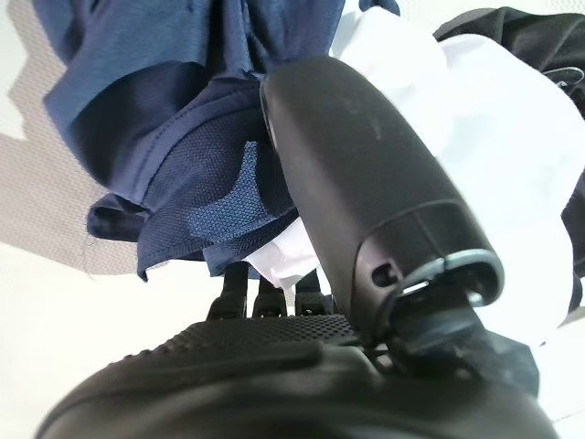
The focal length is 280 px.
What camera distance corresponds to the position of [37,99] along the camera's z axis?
0.21 metres

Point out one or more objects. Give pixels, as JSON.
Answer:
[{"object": "navy cloth", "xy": [155, 137]}]

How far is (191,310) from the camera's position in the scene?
0.32m

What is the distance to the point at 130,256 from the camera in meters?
0.27
